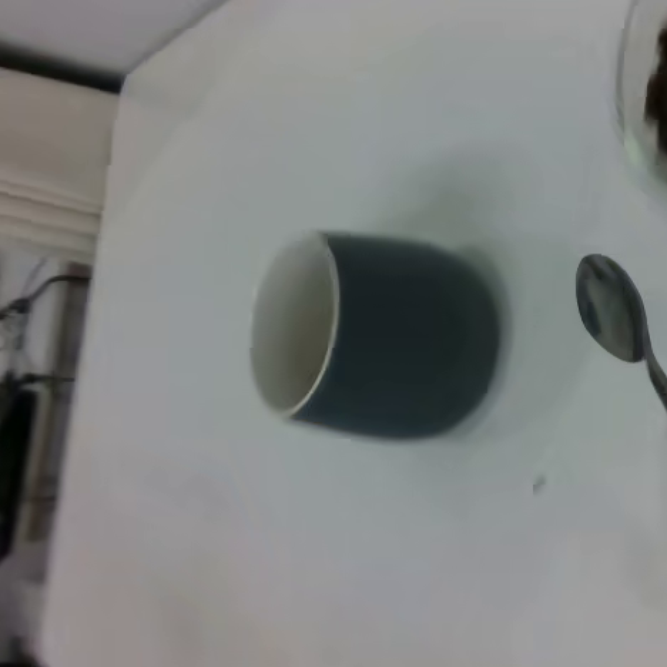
### I'm curious how wide the cup at column 376, row 331 is. Round it. Don't use digits.
Eleven centimetres

### Find the depth of the cup at column 376, row 331. Round it. Don't use digits.
Thirty-five centimetres

